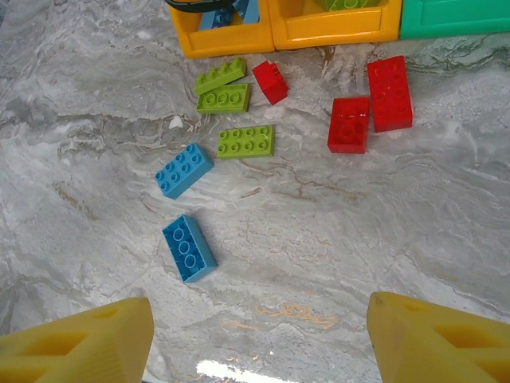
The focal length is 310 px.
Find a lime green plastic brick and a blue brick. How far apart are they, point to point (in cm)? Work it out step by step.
Lime green plastic brick: at (245, 143), depth ≈ 33.5 cm
Blue brick: at (195, 262), depth ≈ 30.9 cm
Difference across the image ≈ 13.2 cm
Depth difference = 33.5 − 30.9 = 2.6 cm
Straight-line distance = √(difference across the image² + depth difference²) = √(13.2² + 2.6²) = 13.5 cm
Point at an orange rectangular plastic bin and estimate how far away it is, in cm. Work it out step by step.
Location: (301, 23)
Edges: (272, 24), (399, 24)
Span in the image = 399 − 272 = 127 px
True span ≈ 11.9 cm
Depth = focal length × true span / span in the image = 310 × 11.9 / 127 = 29.0 cm
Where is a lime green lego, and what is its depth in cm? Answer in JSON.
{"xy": [227, 99], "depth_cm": 35.9}
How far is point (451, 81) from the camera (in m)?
0.275
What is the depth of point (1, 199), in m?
0.510
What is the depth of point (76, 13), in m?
0.565
